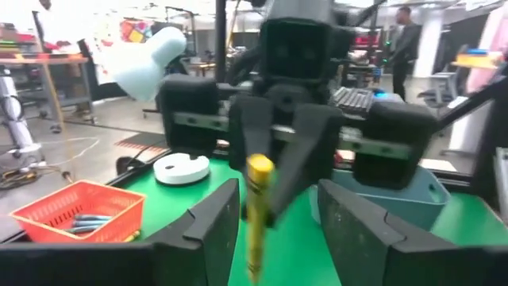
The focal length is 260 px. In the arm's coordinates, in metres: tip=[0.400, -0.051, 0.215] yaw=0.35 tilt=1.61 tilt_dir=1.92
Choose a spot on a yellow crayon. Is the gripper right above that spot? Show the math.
Yellow crayon: at (259, 165)
Going straight down, the gripper lands at: (278, 204)
Error right in the picture ≈ -0.010 m
Error up in the picture ≈ -0.003 m
Picture right, in the arm's axes = (cos(yaw), sin(yaw)) = (cos(0.35), sin(0.35)) = (0.939, 0.343)
Picture up, in the arm's axes = (-sin(yaw), cos(yaw)) = (-0.343, 0.939)
Move = error right × picture right + error up × picture up = -0.010 × (0.939, 0.343) + (-0.003) × (-0.343, 0.939) = (-0.008, -0.006) m
New position = tip + move = (0.400, -0.051) + (-0.008, -0.006) = (0.392, -0.057) m
Distance to move = √((-0.008)² + (-0.006)²) = 0.010 m
Lined up (within 0.02 m)? 0.010 < 0.02, so yes
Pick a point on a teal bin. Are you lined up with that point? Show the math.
Teal bin: at (417, 202)
Going straight down, the gripper lands at: (278, 204)
Error right in the picture ≈ 0.220 m
Error up in the picture ≈ 0.219 m
Picture right, in the arm's axes = (cos(yaw), sin(yaw)) = (cos(0.35), sin(0.35)) = (0.939, 0.343)
Picture up, in the arm's axes = (-sin(yaw), cos(yaw)) = (-0.343, 0.939)
Move = error right × picture right + error up × picture up = 0.220 × (0.939, 0.343) + 0.219 × (-0.343, 0.939) = (0.131, 0.281) m
New position = tip + move = (0.400, -0.051) + (0.131, 0.281) = (0.531, 0.230) m
Distance to move = √(0.131² + 0.281²) = 0.310 m
Lined up (within 0.02 m)? 0.310 ≥ 0.02, so no
